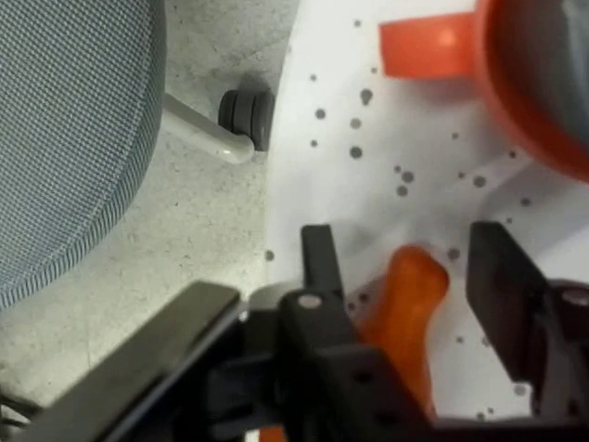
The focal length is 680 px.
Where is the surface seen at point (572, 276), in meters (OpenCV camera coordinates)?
(0.067, 0.013, 0.166)

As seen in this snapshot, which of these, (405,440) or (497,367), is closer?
(405,440)

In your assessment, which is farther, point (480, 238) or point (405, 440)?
point (480, 238)

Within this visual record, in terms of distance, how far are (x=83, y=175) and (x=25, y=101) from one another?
40 mm

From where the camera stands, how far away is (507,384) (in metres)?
0.176

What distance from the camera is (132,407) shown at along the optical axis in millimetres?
94

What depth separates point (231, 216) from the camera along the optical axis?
74.1cm

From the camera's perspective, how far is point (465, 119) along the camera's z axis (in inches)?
6.32

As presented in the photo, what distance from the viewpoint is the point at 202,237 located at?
2.474ft

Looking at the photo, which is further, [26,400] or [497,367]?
[26,400]

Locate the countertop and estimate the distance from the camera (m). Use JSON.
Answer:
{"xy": [417, 146], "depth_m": 0.164}

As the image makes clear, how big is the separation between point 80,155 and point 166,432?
0.221 meters

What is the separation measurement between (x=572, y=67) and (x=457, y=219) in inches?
3.04

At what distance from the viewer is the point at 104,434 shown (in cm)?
8.9

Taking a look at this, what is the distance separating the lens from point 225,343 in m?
0.118

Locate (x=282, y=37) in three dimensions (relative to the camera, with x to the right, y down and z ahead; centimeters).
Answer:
(-1.3, -19.0, 69.8)

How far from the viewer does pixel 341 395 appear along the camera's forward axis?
9.1cm

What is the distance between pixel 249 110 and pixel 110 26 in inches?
15.24
